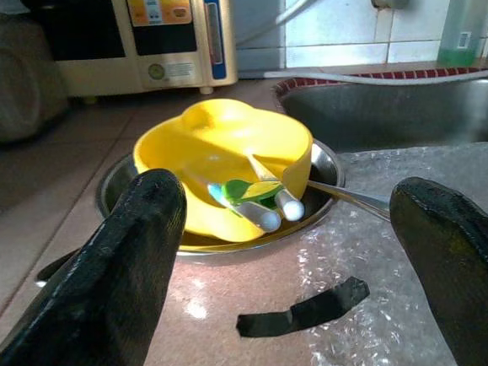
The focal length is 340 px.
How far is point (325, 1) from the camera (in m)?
0.549
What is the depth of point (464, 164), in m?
0.232
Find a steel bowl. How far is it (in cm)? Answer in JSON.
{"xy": [324, 161], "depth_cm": 24.4}
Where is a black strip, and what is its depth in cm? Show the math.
Pixel: (302, 309)
Opposite edges: (239, 333), (369, 289)
Apparent span = √((369 − 239)² + (333 − 289)²) = 137 px
True span ≈ 6.3 cm
Distance = focal length × true span / apparent span = 340 × 6.3 / 137 = 15.6 cm
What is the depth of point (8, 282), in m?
0.184
